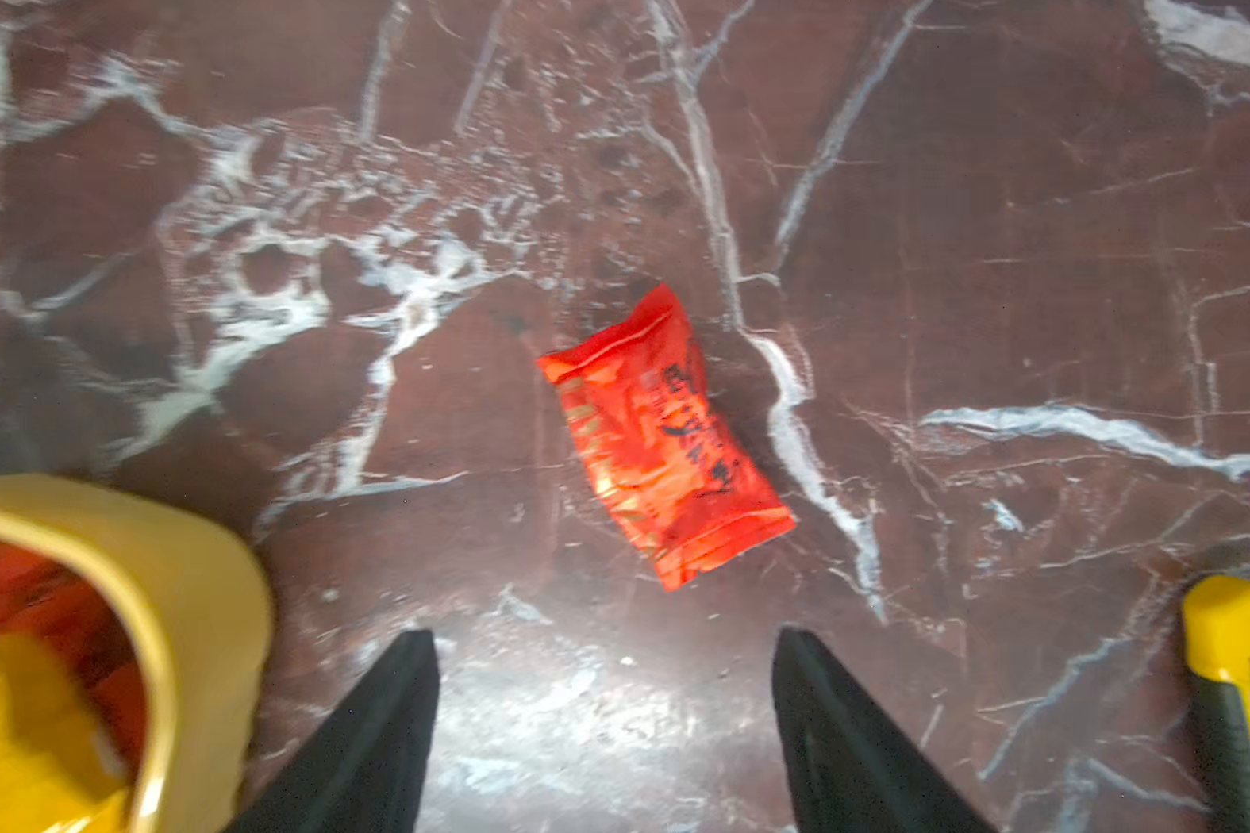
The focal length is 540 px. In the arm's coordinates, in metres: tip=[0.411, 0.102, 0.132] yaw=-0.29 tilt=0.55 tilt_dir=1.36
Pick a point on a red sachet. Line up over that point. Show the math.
Red sachet: at (682, 487)
Where the gripper would land: (618, 529)
Error right in the picture: about 0.022 m
Error up in the picture: about 0.015 m
Picture right, in the arm's axes = (cos(yaw), sin(yaw)) = (cos(-0.29), sin(-0.29)) = (0.958, -0.286)
Picture up, in the arm's axes = (-sin(yaw), cos(yaw)) = (0.286, 0.958)
Move = error right * picture right + error up * picture up = 0.022 * (0.958, -0.286) + 0.015 * (0.286, 0.958) = (0.025, 0.008) m
New position = tip + move = (0.411, 0.102) + (0.025, 0.008) = (0.436, 0.110) m
Distance to move = sqrt(0.025^2 + 0.008^2) = 0.026 m
Lined up to begin with (within 0.02 m)? 0.026 >= 0.02, so no
